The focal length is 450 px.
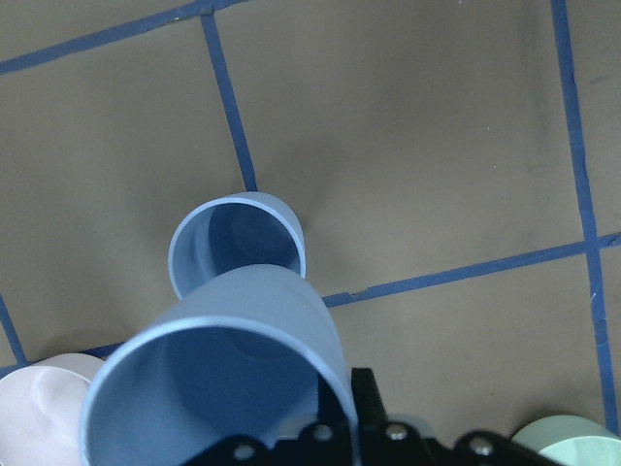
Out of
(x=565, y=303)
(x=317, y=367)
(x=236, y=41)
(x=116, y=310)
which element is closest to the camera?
(x=317, y=367)

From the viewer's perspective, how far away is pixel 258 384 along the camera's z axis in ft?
0.69

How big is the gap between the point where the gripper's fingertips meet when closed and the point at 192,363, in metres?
0.07

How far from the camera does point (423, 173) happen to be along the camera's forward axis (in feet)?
1.11

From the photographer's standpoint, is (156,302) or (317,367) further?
(156,302)

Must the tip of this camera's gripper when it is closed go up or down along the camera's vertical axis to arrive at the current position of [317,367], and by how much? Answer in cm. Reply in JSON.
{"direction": "up", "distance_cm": 2.0}

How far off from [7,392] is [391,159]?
14.20 inches

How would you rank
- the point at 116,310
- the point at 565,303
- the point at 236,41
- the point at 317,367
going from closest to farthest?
the point at 317,367 → the point at 236,41 → the point at 565,303 → the point at 116,310

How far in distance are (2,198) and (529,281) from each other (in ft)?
1.39

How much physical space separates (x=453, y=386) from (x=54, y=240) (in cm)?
34.9

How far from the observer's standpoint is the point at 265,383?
21.1 cm

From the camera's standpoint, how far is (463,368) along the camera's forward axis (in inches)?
14.57

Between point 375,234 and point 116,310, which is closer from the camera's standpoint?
point 375,234

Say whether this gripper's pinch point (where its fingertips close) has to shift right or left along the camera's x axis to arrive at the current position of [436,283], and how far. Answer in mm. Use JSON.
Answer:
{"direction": "right", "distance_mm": 86}

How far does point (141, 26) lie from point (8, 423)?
0.34m

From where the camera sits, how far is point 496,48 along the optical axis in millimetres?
316

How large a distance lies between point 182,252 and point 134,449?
13.6cm

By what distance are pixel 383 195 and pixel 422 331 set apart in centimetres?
11.6

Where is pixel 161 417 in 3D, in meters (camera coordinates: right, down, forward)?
(-0.056, 0.068, 0.166)

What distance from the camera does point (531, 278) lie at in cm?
35.1

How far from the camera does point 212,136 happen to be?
342 mm

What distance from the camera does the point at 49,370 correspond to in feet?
1.27

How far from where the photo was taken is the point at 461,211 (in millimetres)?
343

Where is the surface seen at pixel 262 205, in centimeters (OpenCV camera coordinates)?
(-2.8, -1.6, 25.3)

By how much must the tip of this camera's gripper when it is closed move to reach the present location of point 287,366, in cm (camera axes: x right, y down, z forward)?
(-2.4, 0.7, 5.9)

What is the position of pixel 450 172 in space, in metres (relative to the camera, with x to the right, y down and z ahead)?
(0.103, -0.045, 0.337)

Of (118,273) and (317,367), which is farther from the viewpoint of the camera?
(118,273)
